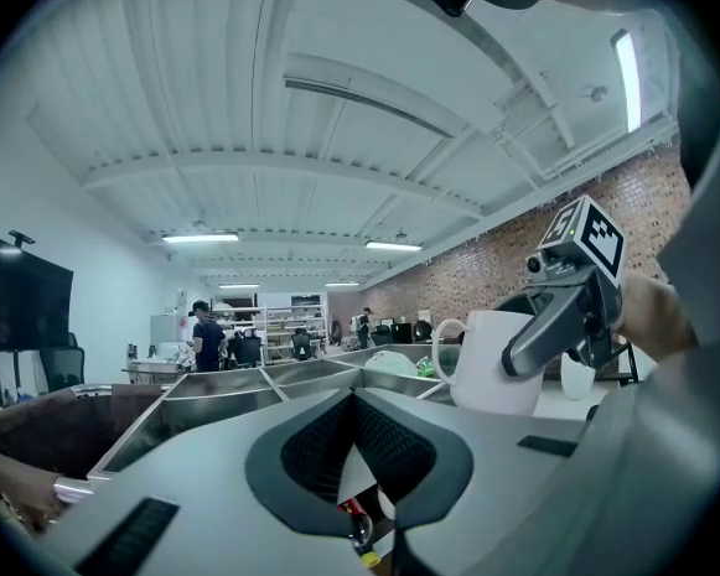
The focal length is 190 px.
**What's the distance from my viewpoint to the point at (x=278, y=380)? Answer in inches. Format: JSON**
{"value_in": 20.7}

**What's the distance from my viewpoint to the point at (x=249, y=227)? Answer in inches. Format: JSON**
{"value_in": 114.6}

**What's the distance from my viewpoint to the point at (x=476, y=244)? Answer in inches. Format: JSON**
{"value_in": 128.8}

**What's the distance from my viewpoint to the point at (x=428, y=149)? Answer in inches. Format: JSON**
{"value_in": 69.9}

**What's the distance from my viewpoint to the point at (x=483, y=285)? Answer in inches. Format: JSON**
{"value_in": 124.2}

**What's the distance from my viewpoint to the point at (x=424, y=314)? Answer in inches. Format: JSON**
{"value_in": 163.9}

